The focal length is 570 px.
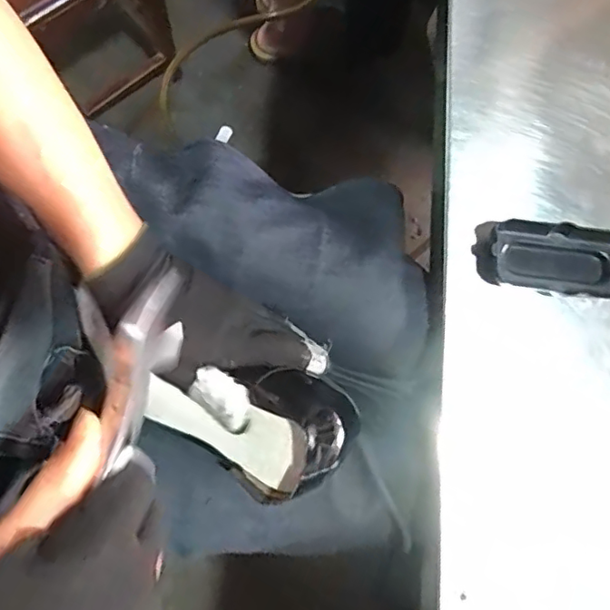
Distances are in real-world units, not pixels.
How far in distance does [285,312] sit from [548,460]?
229 millimetres

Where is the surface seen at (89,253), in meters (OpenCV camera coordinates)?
(-0.138, -0.034, 0.364)

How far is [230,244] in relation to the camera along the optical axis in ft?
1.459

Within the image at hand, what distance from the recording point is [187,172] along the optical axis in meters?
0.455

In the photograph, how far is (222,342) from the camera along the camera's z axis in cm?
39.3

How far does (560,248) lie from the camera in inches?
17.49

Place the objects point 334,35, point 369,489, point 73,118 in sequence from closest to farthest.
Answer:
point 73,118, point 369,489, point 334,35

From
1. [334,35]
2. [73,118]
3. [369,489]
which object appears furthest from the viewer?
[334,35]

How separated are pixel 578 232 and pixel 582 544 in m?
0.226

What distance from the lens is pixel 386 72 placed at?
101.1cm

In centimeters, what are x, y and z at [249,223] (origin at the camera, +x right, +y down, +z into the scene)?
(-4.5, -6.6, 44.9)

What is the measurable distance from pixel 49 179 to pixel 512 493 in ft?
1.303

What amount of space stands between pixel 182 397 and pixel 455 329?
215mm

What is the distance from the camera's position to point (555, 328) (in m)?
0.453

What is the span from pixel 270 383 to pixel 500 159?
26.0 cm

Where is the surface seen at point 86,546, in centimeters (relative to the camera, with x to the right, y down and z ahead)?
(-8.4, 9.0, 23.7)

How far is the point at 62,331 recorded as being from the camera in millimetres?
461

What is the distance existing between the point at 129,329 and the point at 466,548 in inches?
12.29

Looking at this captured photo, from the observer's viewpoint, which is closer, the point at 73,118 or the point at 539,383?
the point at 73,118

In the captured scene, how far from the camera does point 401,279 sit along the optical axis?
45.9 centimetres

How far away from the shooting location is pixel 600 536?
440mm

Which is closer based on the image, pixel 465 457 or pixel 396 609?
pixel 465 457

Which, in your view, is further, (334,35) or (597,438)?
(334,35)
